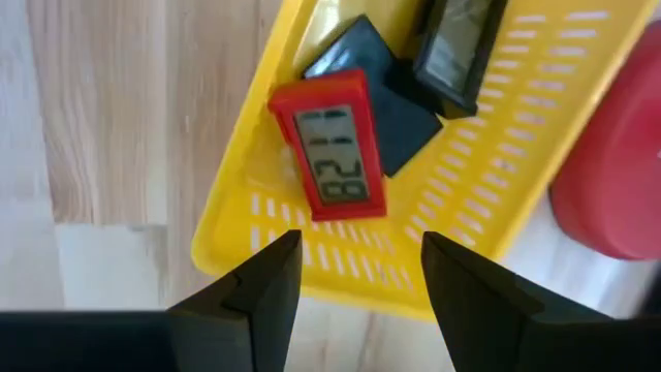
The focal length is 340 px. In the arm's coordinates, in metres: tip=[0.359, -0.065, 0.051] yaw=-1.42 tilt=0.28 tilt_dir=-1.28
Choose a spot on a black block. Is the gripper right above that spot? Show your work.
Black block: pixel (381, 101)
Where the gripper would land: (330, 203)
Gap right in the image ≈ 0.023 m
Gap up in the image ≈ 0.042 m
Image right, in the arm's axes = (cos(yaw), sin(yaw)) = (cos(-1.42), sin(-1.42)) = (0.150, -0.989)
Image up, in the arm's axes = (-sin(yaw), cos(yaw)) = (0.989, 0.150)
Move = gap right × image right + gap up × image up = 0.023 × (0.150, -0.989) + 0.042 × (0.989, 0.150) = (0.045, -0.016) m
New position = tip + move = (0.359, -0.065) + (0.045, -0.016) = (0.404, -0.081) m
Distance to move = √(0.045² + (-0.016)²) = 0.048 m
Lined up (within 0.02 m)? 0.048 ≥ 0.02, so no
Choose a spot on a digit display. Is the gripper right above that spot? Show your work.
Digit display: pixel (329, 147)
Where the gripper would land: (330, 203)
Gap right in the image ≈ -0.002 m
Gap up in the image ≈ 0.026 m
Image right, in the arm's axes = (cos(yaw), sin(yaw)) = (cos(-1.42), sin(-1.42)) = (0.150, -0.989)
Image up, in the arm's axes = (-sin(yaw), cos(yaw)) = (0.989, 0.150)
Move = gap right × image right + gap up × image up = -0.002 × (0.150, -0.989) + 0.026 × (0.989, 0.150) = (0.025, 0.006) m
New position = tip + move = (0.359, -0.065) + (0.025, 0.006) = (0.384, -0.059) m
Distance to move = √(0.025² + 0.006²) = 0.026 m
Lined up (within 0.02 m)? 0.026 ≥ 0.02, so no
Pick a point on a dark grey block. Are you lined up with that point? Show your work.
Dark grey block: pixel (461, 43)
Where the gripper would land: (330, 203)
Gap right in the image ≈ 0.051 m
Gap up in the image ≈ 0.064 m
Image right, in the arm's axes = (cos(yaw), sin(yaw)) = (cos(-1.42), sin(-1.42)) = (0.150, -0.989)
Image up, in the arm's axes = (-sin(yaw), cos(yaw)) = (0.989, 0.150)
Move = gap right × image right + gap up × image up = 0.051 × (0.150, -0.989) + 0.064 × (0.989, 0.150) = (0.071, -0.041) m
New position = tip + move = (0.359, -0.065) + (0.071, -0.041) = (0.430, -0.106) m
Distance to move = √(0.071² + (-0.041)²) = 0.082 m
Lined up (within 0.02 m)? 0.082 ≥ 0.02, so no
